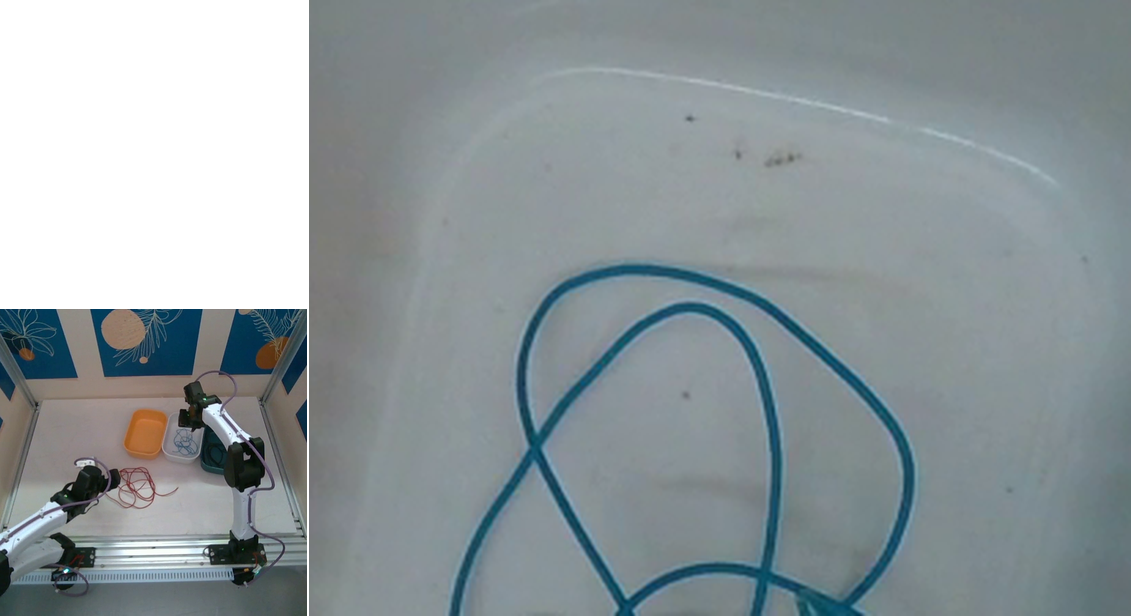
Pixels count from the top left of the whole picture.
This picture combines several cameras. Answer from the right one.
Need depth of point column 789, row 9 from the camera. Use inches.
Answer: 7.0 in
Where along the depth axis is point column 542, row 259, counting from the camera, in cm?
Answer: 20.5 cm
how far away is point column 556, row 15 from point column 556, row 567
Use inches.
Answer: 4.0 in
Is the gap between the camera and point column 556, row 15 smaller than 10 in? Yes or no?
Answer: yes
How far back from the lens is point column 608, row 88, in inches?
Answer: 8.1 in
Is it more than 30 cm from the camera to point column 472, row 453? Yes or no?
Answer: no
